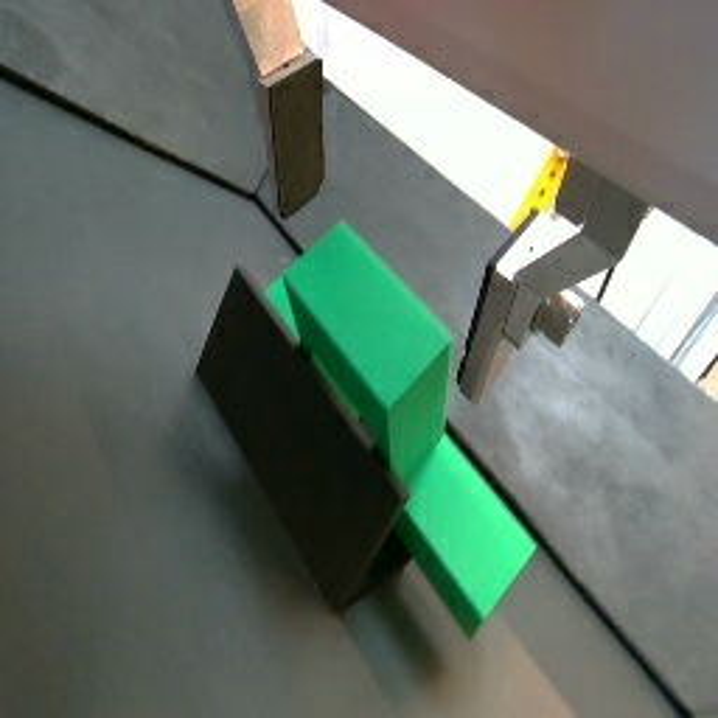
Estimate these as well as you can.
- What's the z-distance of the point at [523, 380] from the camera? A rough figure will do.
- 41 centimeters
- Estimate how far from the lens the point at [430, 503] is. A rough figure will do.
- 18 centimeters
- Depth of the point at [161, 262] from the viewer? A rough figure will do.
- 29 centimeters
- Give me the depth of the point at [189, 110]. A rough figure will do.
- 47 centimeters
